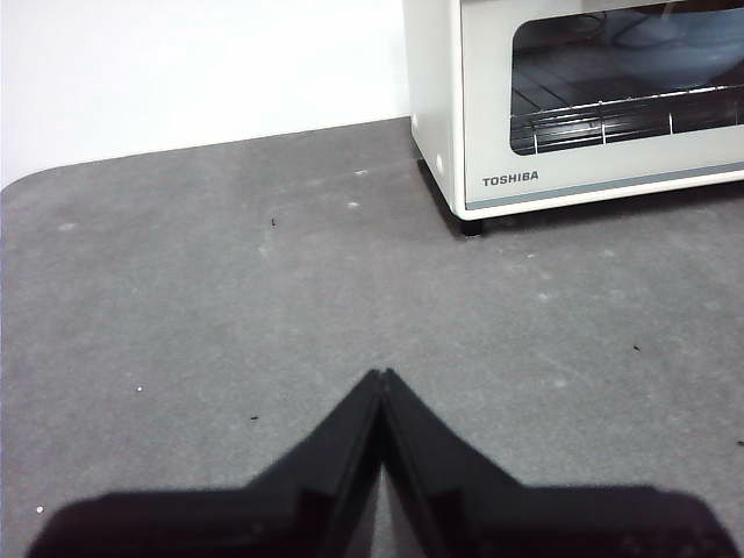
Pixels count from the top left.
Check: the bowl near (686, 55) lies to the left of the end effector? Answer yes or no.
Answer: No
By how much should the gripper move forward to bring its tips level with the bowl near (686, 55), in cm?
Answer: 28 centimeters
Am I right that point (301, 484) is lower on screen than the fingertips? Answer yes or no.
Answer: Yes
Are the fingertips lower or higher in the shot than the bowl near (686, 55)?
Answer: Lower
